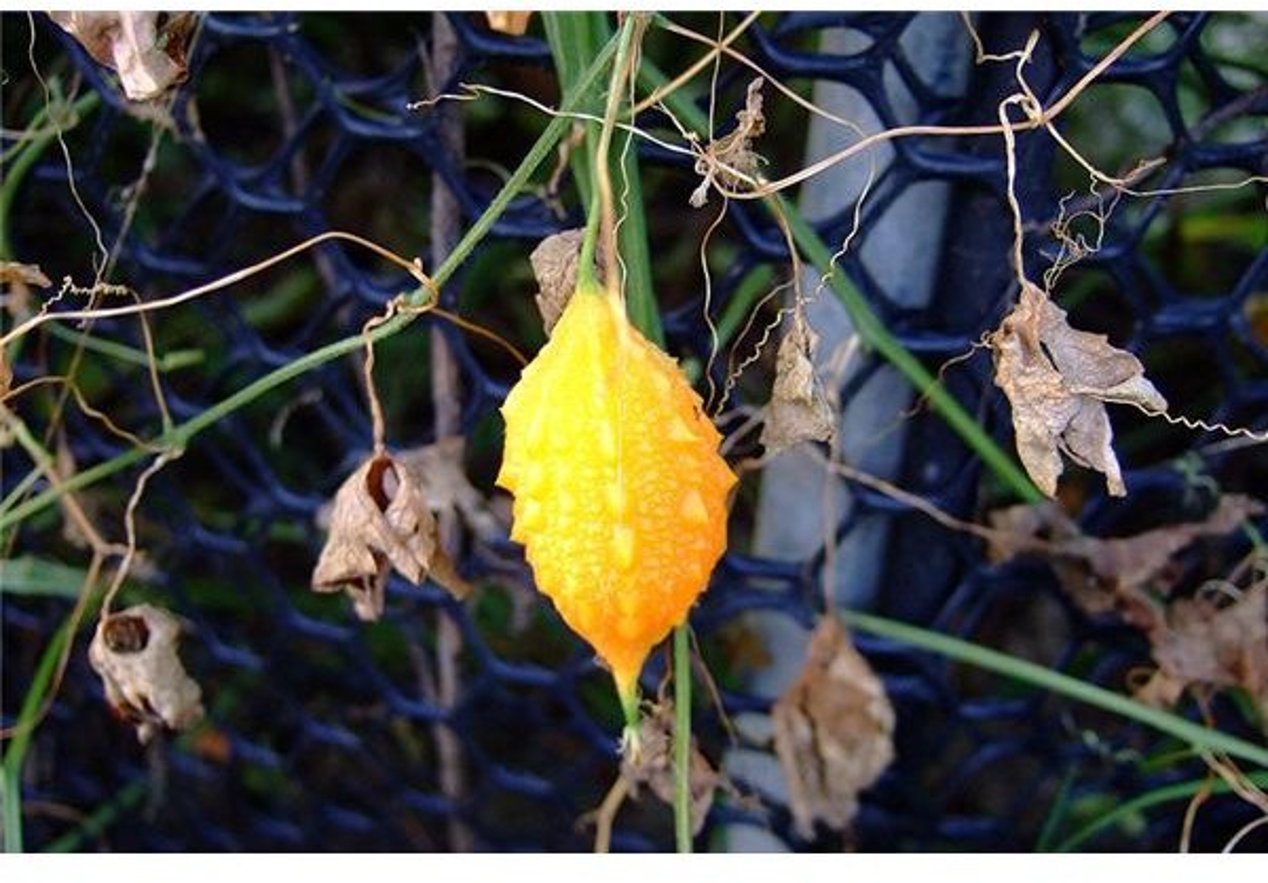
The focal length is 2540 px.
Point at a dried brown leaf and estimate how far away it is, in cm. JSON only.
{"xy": [1110, 556], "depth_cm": 56.8}
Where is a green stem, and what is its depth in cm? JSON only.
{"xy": [867, 315], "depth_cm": 53.7}
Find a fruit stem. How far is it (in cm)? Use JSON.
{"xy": [603, 167], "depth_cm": 43.4}
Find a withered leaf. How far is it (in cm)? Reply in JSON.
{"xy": [831, 731], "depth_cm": 58.3}
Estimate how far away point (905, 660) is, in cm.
60.1
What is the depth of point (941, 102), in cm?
53.9
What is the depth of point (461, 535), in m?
0.617
